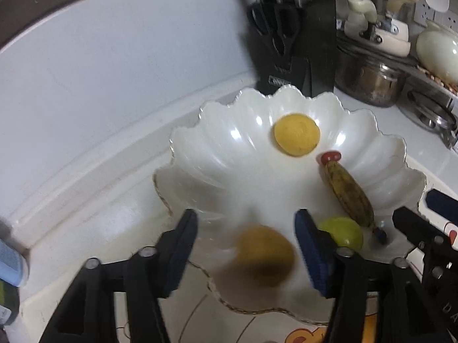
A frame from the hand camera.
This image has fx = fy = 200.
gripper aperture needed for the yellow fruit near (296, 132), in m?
0.054
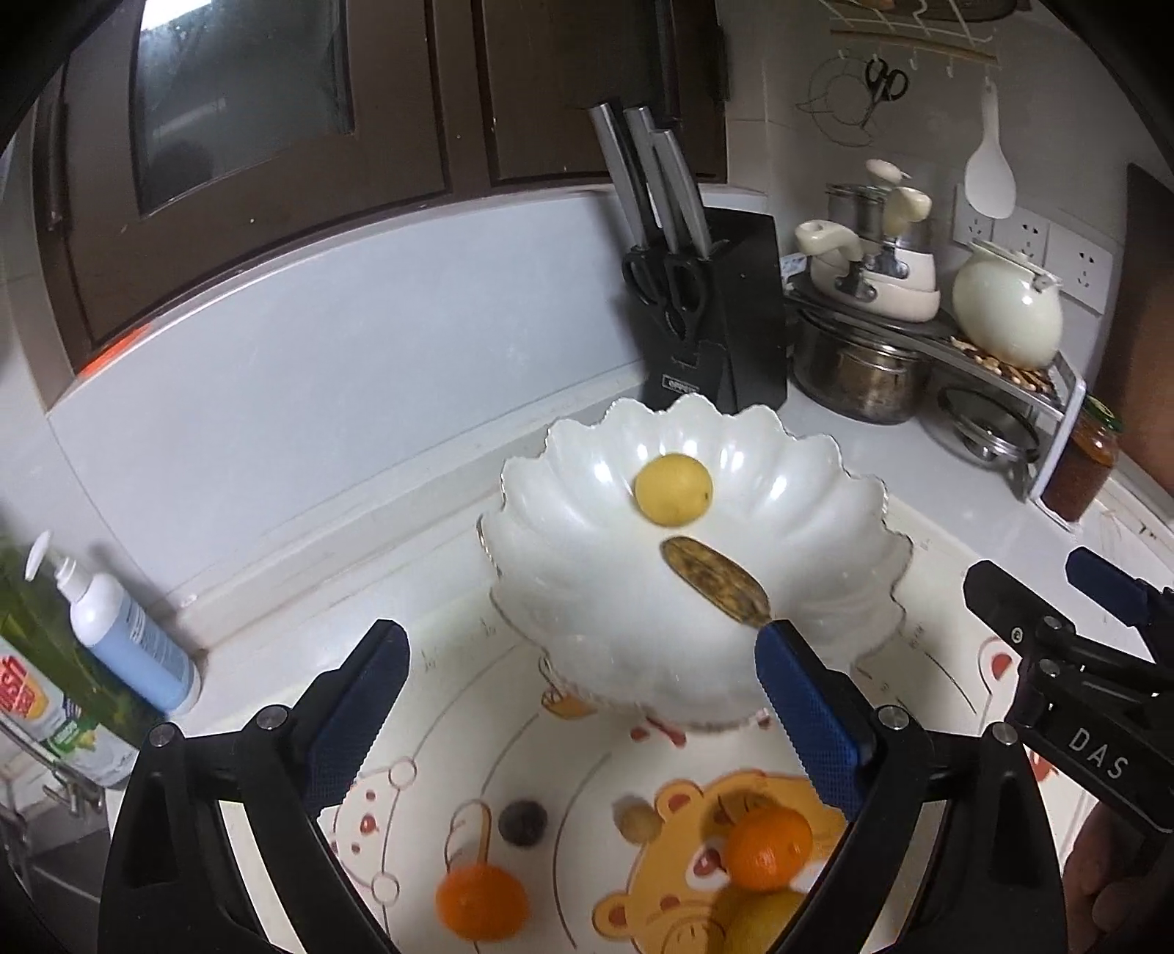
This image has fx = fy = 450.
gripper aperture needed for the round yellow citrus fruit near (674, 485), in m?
0.061
